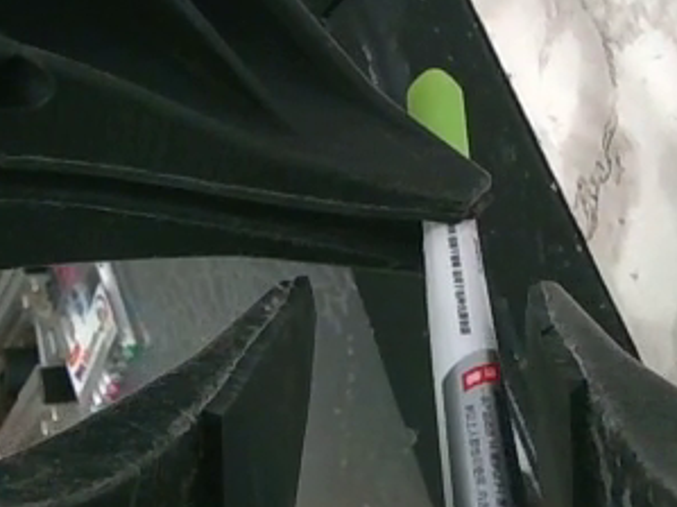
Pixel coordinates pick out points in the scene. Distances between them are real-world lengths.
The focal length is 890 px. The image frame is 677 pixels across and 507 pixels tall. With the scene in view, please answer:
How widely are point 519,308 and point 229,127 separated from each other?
0.691 ft

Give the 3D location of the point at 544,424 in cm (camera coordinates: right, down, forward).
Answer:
(2.4, 2.0, 10.2)

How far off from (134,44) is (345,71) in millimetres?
38

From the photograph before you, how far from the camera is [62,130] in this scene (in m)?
0.129

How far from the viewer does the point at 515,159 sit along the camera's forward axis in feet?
1.076

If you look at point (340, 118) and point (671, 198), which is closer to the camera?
point (340, 118)

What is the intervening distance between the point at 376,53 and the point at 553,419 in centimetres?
32.3

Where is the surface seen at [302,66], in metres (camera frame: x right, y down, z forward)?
(-0.006, -0.034, 0.163)

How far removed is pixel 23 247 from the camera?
143 millimetres

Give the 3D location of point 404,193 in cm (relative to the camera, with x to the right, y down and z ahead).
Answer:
(1.1, -1.0, 14.9)

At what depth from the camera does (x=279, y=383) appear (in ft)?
0.387

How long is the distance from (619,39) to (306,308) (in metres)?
0.195

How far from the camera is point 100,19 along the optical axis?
0.482ft

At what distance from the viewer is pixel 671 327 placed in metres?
0.272

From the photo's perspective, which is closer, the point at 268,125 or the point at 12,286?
the point at 268,125

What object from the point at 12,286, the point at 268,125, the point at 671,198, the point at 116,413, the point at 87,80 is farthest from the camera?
the point at 12,286

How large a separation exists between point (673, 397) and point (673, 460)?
2.0 centimetres

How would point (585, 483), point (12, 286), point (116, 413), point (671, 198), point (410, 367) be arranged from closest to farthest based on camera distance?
point (585, 483), point (116, 413), point (671, 198), point (410, 367), point (12, 286)

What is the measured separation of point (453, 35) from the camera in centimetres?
35.5

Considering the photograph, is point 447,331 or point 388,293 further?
point 388,293

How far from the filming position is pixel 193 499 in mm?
83

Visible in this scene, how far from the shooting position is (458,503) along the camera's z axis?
0.115m

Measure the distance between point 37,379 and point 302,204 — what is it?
0.682 metres
